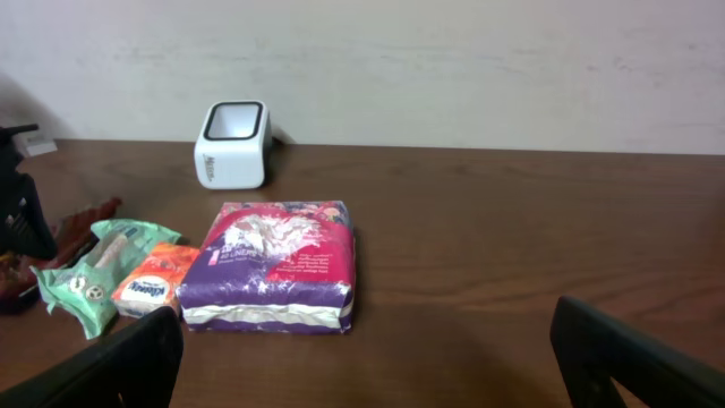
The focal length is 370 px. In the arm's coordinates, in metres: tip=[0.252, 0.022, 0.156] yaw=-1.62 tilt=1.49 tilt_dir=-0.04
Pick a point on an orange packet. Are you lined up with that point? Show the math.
Orange packet: pixel (144, 292)
Where the gripper would land if it went straight down: below the image
Gap right in the image: about -0.172 m
Gap up in the image: about 0.148 m
Image right, in the arm's axes = (cos(yaw), sin(yaw)) = (cos(-1.62), sin(-1.62)) = (-0.049, -0.999)
Image up, in the arm's axes = (-sin(yaw), cos(yaw)) = (0.999, -0.049)
Move = gap right * image right + gap up * image up = -0.172 * (-0.049, -0.999) + 0.148 * (0.999, -0.049) = (0.156, 0.165) m
Target = tip + move = (0.252, 0.022) + (0.156, 0.165) = (0.408, 0.187) m
Length of the move = sqrt(0.156^2 + 0.165^2) = 0.227 m
Lined up (within 0.02 m)? 0.227 >= 0.02, so no
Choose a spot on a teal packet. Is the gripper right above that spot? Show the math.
Teal packet: pixel (79, 287)
Where the gripper would land if it went straight down: below the image
Gap right in the image: about -0.226 m
Gap up in the image: about 0.151 m
Image right, in the arm's axes = (cos(yaw), sin(yaw)) = (cos(-1.62), sin(-1.62)) = (-0.049, -0.999)
Image up, in the arm's axes = (-sin(yaw), cos(yaw)) = (0.999, -0.049)
Move = gap right * image right + gap up * image up = -0.226 * (-0.049, -0.999) + 0.151 * (0.999, -0.049) = (0.162, 0.218) m
Target = tip + move = (0.252, 0.022) + (0.162, 0.218) = (0.414, 0.240) m
Length of the move = sqrt(0.162^2 + 0.218^2) = 0.272 m
Lined up (within 0.02 m)? 0.272 >= 0.02, so no
